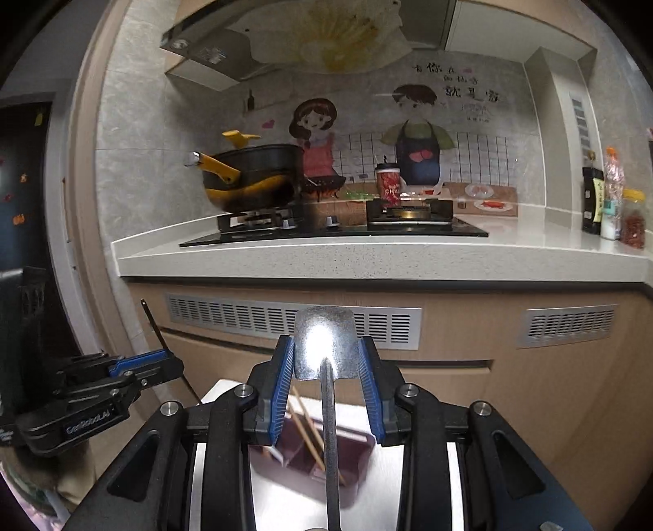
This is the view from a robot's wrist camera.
1. Depth of the flat metal spatula seen at (325, 343) from the viewer? I need it in cm. Use a full sentence.
Looking through the camera, the flat metal spatula seen at (325, 343) is about 12.9 centimetres away.
2. Depth reading at the counter seen at (367, 253)? I need it in cm. Use a full sentence.
The counter seen at (367, 253) is at a depth of 34.9 centimetres.
3. Could you estimate how far the purple utensil holder seen at (312, 464) is from the camera? I need it in cm. Use a full sentence.
The distance between the lens and the purple utensil holder seen at (312, 464) is 26.1 centimetres.
4. Camera distance of the spot at pixel (491, 249)? I need it in cm. Use a full sentence.
Measured from the camera, the spot at pixel (491, 249) is 29.3 centimetres away.
5. Which object has the greater depth, the spot at pixel (340, 181) or the spot at pixel (402, 285)? Use a full sentence.
Between the spot at pixel (340, 181) and the spot at pixel (402, 285), the object deeper in the scene is the spot at pixel (340, 181).
6. please estimate depth for the spot at pixel (203, 106)
I need it in cm. Use a full sentence.
The spot at pixel (203, 106) appears at a camera distance of 81.9 centimetres.
7. Between the spot at pixel (413, 316) and the spot at pixel (210, 208), what's closest to the camera? Use a full sentence.
In the comparison between the spot at pixel (413, 316) and the spot at pixel (210, 208), the closer to the camera is the spot at pixel (413, 316).
8. From where this photo was taken, how far away is the spot at pixel (264, 75)? I need it in cm. Use a full sentence.
The camera sees the spot at pixel (264, 75) at a depth of 81.4 centimetres.
